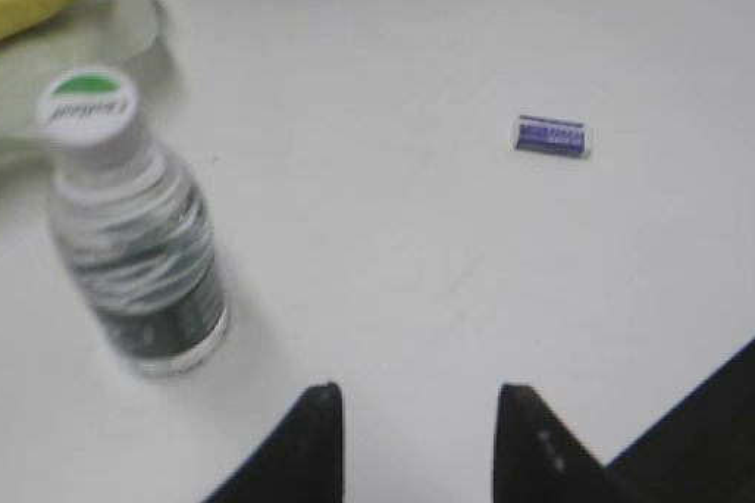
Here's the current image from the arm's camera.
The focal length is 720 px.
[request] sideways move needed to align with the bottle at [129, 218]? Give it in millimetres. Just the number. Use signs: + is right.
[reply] -97
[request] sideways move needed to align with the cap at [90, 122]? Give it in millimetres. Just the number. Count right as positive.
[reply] -102
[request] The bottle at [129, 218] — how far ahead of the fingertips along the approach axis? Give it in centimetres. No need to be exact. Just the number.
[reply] 13
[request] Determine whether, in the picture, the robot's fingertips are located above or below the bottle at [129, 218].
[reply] below
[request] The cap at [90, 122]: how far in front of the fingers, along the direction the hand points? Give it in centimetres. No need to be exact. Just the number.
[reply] 13
